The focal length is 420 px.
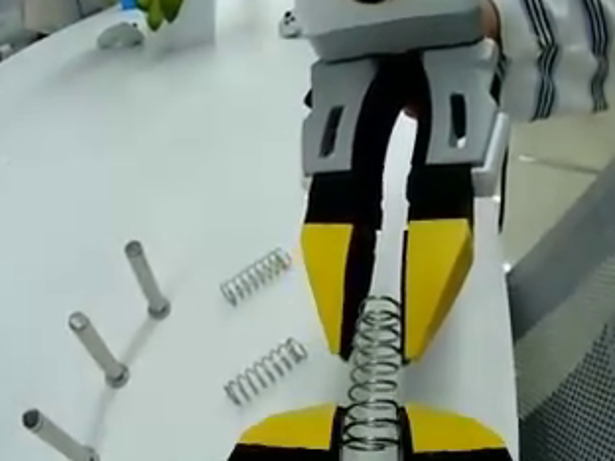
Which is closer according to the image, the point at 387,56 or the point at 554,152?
the point at 387,56

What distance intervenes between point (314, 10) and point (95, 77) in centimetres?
64.7

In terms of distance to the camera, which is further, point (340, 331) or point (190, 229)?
point (190, 229)

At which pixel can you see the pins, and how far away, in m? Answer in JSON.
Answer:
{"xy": [97, 347], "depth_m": 0.204}

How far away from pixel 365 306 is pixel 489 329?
14.7 centimetres

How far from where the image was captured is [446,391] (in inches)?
8.53

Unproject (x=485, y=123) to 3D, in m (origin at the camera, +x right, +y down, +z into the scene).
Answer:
(0.065, -0.040, 0.139)

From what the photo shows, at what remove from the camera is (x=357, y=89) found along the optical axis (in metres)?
0.17

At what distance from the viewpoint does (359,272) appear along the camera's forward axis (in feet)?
0.48

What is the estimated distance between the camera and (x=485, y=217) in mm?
331

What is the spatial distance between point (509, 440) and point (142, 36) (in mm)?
914

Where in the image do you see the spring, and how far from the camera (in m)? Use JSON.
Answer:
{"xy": [375, 375], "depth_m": 0.124}

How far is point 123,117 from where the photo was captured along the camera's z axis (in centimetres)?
50.5

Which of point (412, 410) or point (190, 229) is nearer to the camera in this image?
point (412, 410)

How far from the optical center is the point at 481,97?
0.14 metres

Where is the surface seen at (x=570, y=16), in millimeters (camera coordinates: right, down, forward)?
(149, -126, 184)

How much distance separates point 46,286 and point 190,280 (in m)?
0.13

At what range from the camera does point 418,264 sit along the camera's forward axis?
0.13 meters

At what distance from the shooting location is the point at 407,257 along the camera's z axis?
13.3 cm
